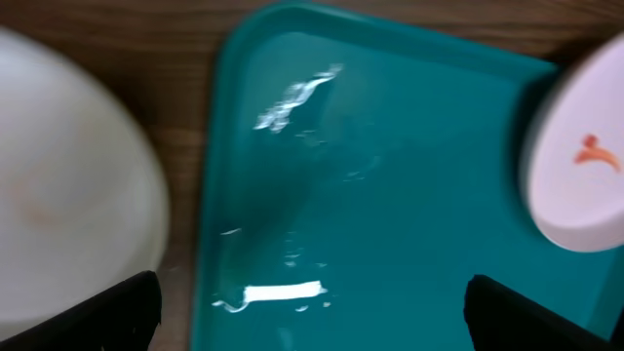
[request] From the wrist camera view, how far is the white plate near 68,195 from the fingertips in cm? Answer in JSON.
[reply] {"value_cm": 17.4}
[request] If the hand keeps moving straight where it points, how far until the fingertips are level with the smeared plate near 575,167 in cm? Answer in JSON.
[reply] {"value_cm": 18.2}
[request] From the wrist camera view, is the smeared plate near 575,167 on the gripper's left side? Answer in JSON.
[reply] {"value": false}
